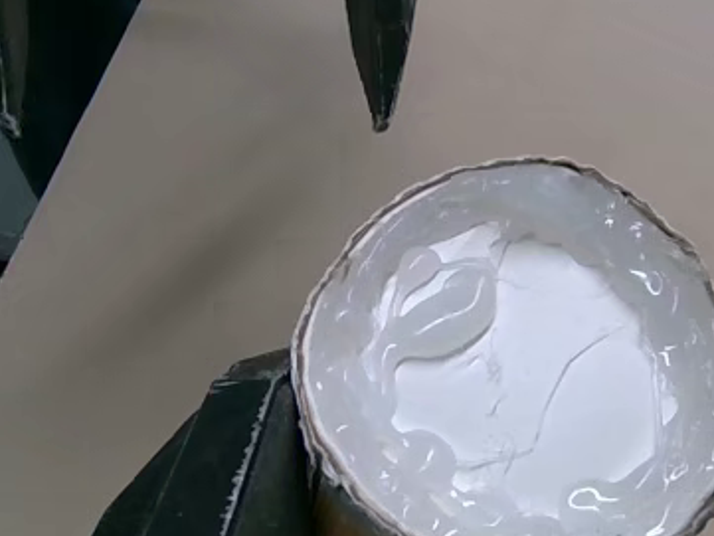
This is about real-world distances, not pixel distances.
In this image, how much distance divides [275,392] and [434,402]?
0.057ft

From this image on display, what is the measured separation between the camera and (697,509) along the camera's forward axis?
0.247 ft

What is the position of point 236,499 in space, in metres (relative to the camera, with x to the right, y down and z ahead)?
(-0.010, 0.019, 0.066)

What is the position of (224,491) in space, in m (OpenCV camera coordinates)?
(-0.011, 0.019, 0.066)

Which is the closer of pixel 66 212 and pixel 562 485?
pixel 562 485

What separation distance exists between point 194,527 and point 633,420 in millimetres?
49

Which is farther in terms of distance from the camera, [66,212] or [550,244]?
[66,212]

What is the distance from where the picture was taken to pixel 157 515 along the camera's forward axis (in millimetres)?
64

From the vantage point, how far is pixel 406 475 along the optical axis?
80mm

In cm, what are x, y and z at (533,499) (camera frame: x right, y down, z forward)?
(1.8, 2.4, 7.9)

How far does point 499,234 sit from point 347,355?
0.03m

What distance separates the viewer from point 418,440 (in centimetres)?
8.3

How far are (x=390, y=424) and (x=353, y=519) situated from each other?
0.036ft

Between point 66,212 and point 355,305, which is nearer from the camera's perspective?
point 355,305

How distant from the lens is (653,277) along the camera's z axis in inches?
3.63

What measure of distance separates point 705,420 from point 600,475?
1.4cm

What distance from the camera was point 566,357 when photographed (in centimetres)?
8.9

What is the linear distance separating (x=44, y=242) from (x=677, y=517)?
11.06 inches

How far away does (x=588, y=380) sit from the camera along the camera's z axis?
0.09 meters

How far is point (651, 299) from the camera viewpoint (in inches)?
3.59

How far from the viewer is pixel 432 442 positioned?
83 millimetres
